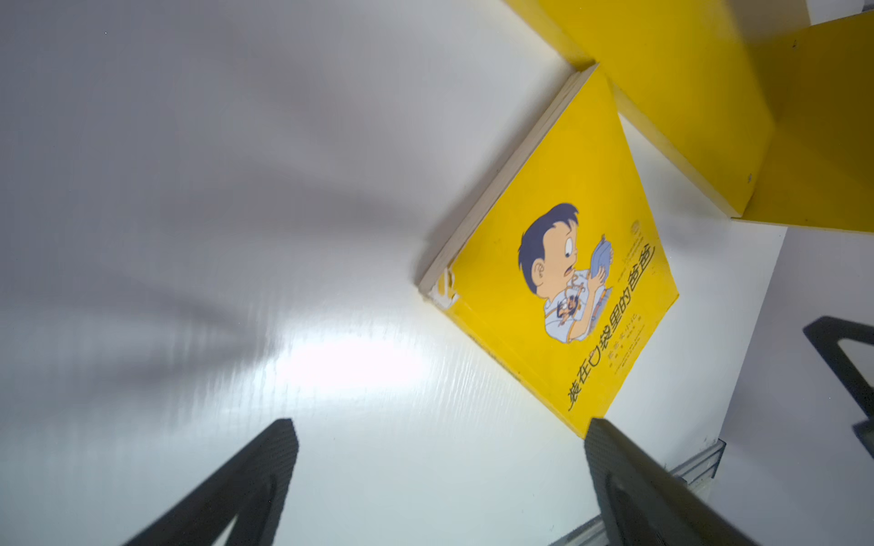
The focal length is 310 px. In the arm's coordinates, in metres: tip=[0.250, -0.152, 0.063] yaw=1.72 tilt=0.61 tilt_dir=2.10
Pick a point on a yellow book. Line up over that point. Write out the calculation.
Yellow book: at (547, 275)
Where the gripper would land: (375, 354)
Error right in the picture ≈ 0.095 m
Error up in the picture ≈ 0.023 m
Picture right, in the arm's axes = (cos(yaw), sin(yaw)) = (cos(1.72), sin(1.72)) = (-0.149, 0.989)
Picture up, in the arm's axes = (-sin(yaw), cos(yaw)) = (-0.989, -0.149)
Move = error right × picture right + error up × picture up = 0.095 × (-0.149, 0.989) + 0.023 × (-0.989, -0.149) = (-0.037, 0.091) m
Goal = tip + move = (0.250, -0.152) + (-0.037, 0.091) = (0.213, -0.061) m
Distance to move = √((-0.037)² + 0.091²) = 0.098 m
Lined up before the move (within 0.02 m)? 0.098 ≥ 0.02, so no
